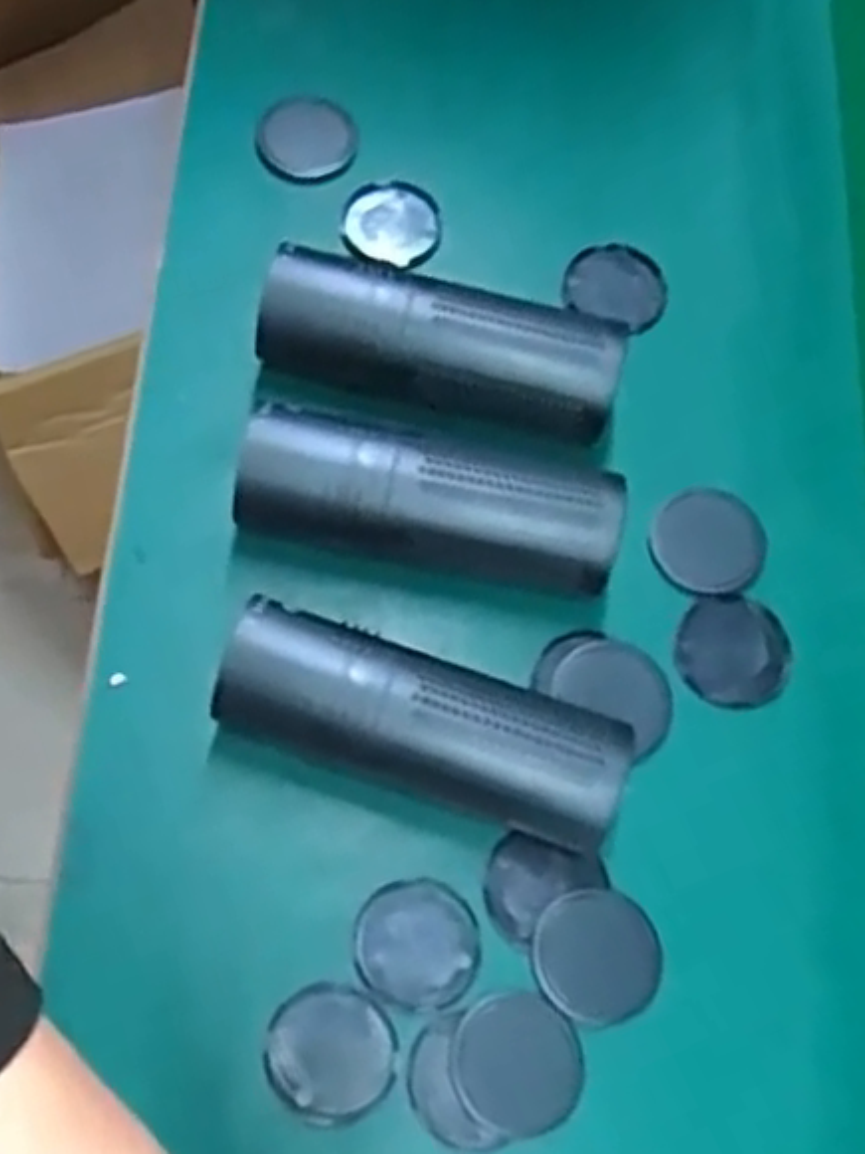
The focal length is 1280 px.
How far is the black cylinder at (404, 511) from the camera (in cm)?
55.6
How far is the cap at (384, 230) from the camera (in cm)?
64.2
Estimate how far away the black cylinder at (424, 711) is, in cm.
52.2
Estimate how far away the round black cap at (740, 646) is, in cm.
56.2
